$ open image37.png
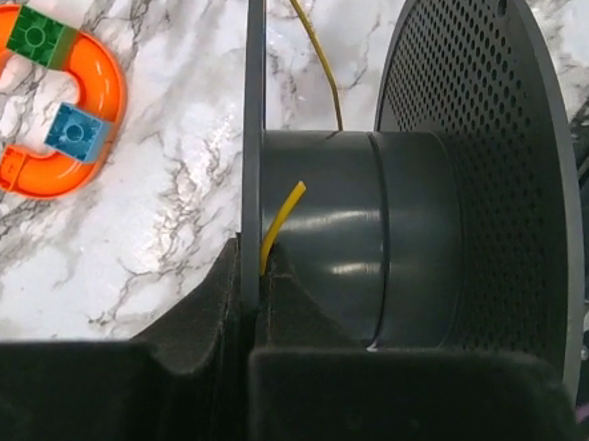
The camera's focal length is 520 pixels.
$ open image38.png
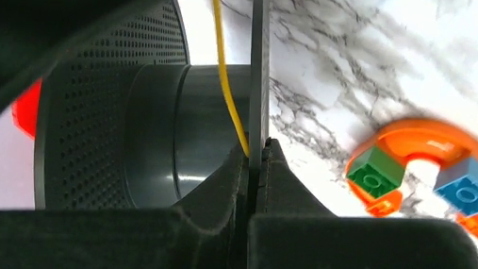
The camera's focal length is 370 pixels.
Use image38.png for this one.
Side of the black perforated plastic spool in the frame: left.
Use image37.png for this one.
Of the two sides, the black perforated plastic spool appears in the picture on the right.
